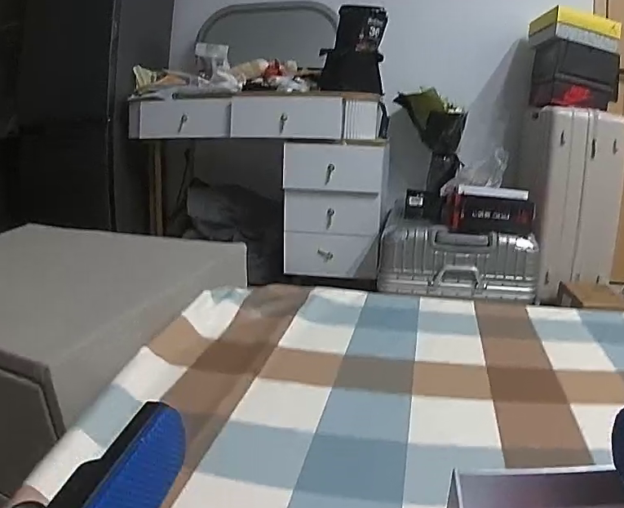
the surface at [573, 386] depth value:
37.4 centimetres
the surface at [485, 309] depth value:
55.2 centimetres
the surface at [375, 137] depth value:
168.7 centimetres
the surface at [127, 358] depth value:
39.9 centimetres
